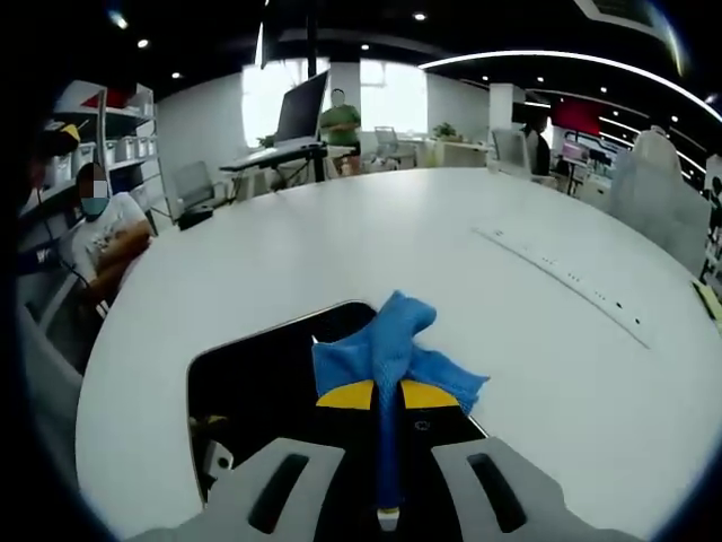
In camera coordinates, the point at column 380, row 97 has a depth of three hundred eighty-seven centimetres.
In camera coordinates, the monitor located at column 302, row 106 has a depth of sixty centimetres.
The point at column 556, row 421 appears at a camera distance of ten centimetres.
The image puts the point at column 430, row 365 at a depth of twelve centimetres.
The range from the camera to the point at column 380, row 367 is eleven centimetres.
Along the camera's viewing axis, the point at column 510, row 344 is fifteen centimetres out.
